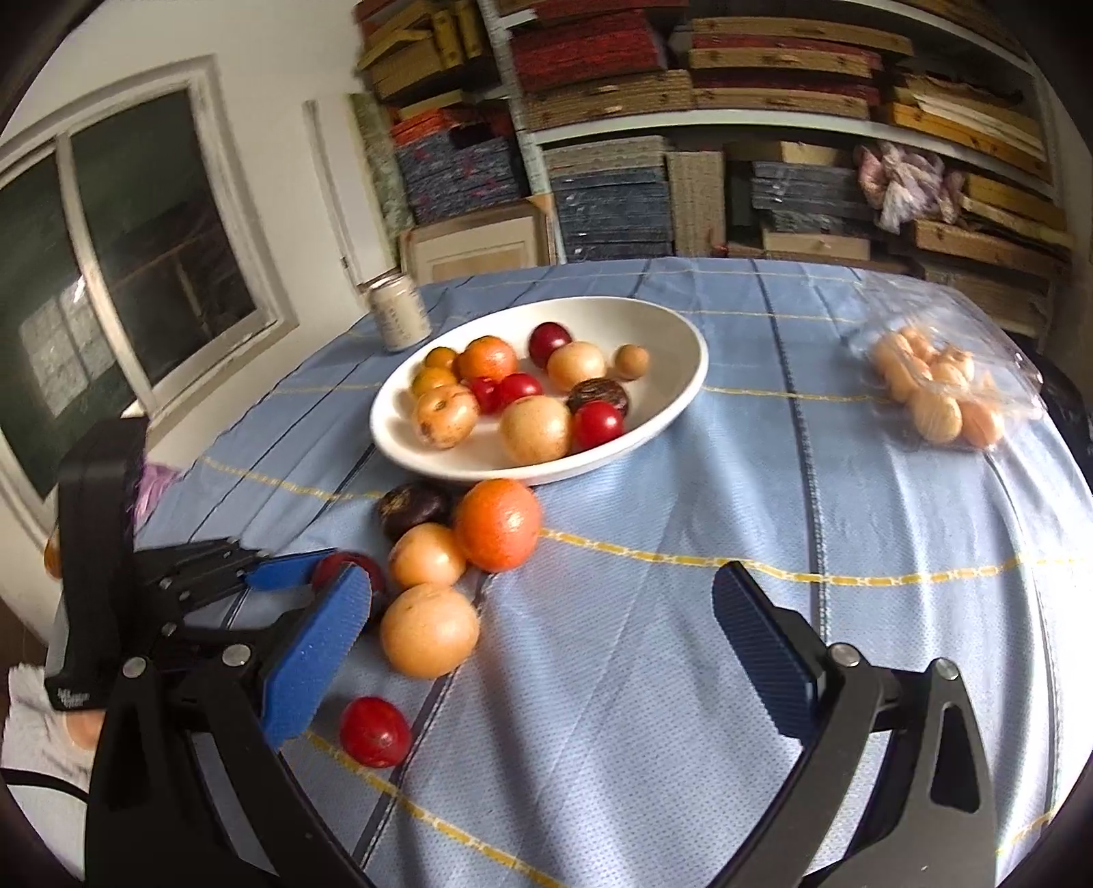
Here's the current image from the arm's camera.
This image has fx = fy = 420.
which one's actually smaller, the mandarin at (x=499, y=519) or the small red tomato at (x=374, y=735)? the small red tomato
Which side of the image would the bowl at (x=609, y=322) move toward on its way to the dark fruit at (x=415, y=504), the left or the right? left
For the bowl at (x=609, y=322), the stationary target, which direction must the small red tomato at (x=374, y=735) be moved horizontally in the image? right
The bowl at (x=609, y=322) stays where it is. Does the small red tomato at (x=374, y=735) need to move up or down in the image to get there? up
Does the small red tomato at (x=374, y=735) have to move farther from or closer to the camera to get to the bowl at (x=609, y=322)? farther
